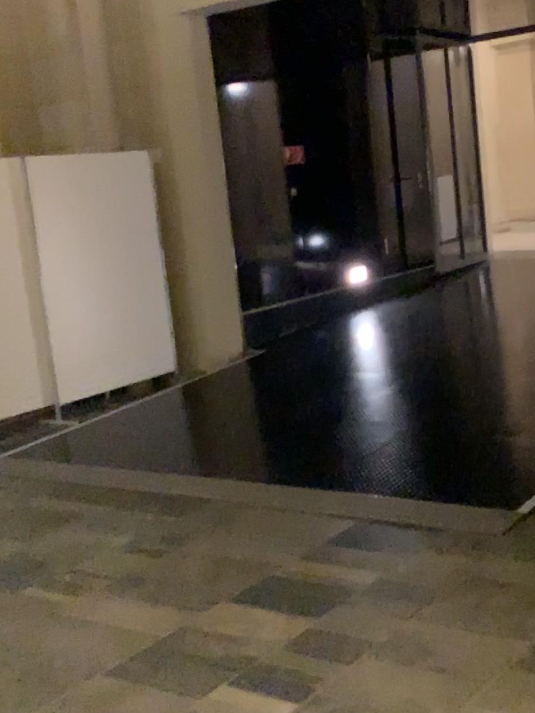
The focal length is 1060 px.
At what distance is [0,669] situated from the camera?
3.75 m

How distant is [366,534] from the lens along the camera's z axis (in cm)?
469

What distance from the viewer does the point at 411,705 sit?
3146mm

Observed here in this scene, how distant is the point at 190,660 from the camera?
364cm

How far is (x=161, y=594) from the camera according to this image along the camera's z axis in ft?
14.0

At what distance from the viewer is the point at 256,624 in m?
3.86
